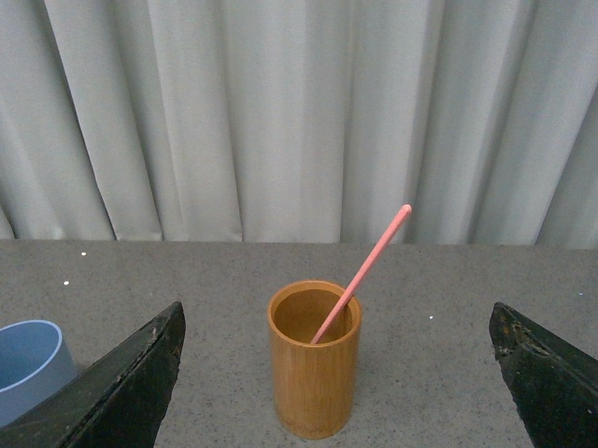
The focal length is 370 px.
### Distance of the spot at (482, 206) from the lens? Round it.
The estimated depth of the spot at (482, 206) from the camera is 67 centimeters.

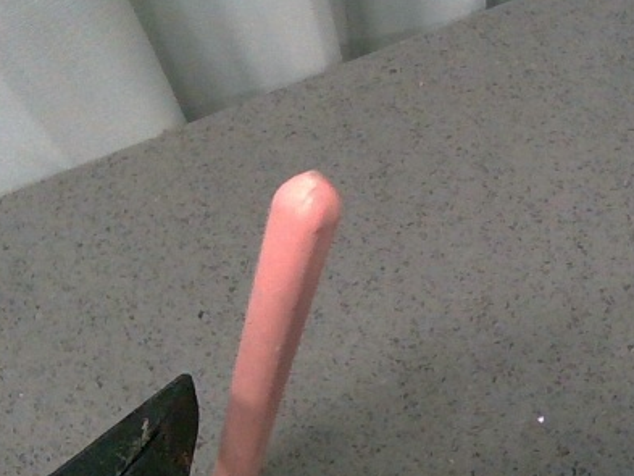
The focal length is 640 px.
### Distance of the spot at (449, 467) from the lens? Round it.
The estimated depth of the spot at (449, 467) from the camera is 26 centimeters.

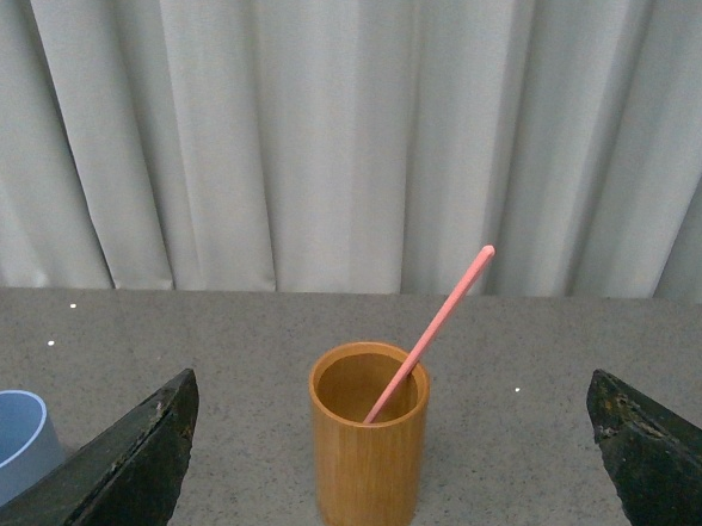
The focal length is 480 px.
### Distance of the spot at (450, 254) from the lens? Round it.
The estimated depth of the spot at (450, 254) from the camera is 64 centimeters.

